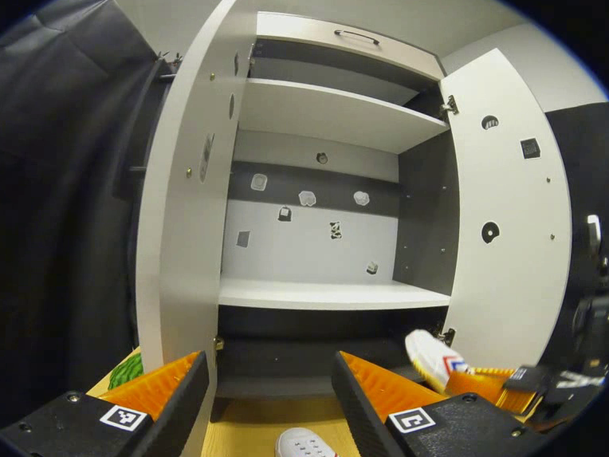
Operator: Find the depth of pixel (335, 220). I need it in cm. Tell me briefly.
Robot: Measured from the camera, pixel (335, 220) is 67.2 centimetres away.
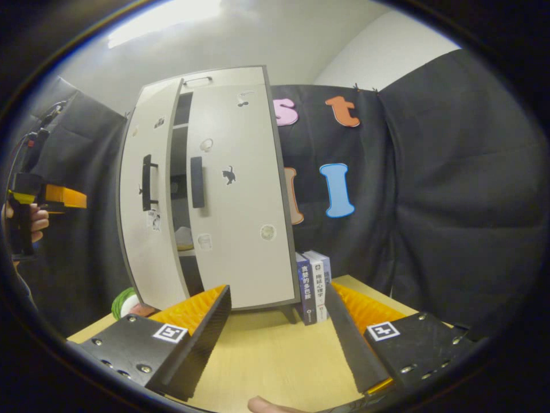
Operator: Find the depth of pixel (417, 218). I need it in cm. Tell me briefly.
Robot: Measured from the camera, pixel (417, 218) is 80.7 centimetres away.
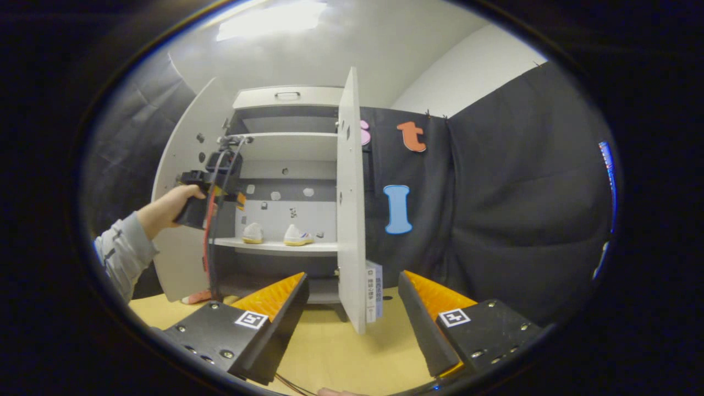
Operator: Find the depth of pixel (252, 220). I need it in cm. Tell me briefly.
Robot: Measured from the camera, pixel (252, 220) is 75.1 centimetres away.
